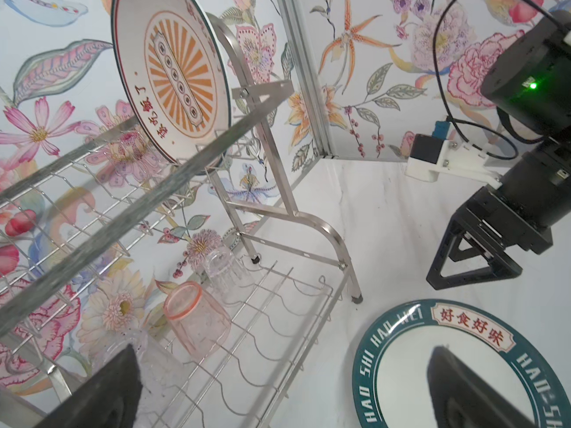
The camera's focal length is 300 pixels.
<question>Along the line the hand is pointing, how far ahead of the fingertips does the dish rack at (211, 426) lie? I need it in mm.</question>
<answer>163</answer>
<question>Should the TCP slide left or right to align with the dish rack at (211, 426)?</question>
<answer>left</answer>
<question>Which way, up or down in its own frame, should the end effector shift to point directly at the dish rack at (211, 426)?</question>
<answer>down</answer>
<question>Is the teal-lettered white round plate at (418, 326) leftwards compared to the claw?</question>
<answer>No.</answer>
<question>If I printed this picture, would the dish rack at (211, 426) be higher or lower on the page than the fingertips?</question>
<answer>Lower.</answer>
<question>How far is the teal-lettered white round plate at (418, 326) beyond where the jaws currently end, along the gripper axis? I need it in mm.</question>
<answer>209</answer>
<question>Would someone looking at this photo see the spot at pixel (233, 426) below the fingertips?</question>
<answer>Yes.</answer>
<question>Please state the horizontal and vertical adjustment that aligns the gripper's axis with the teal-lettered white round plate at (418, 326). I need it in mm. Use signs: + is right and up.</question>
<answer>[177, -224]</answer>
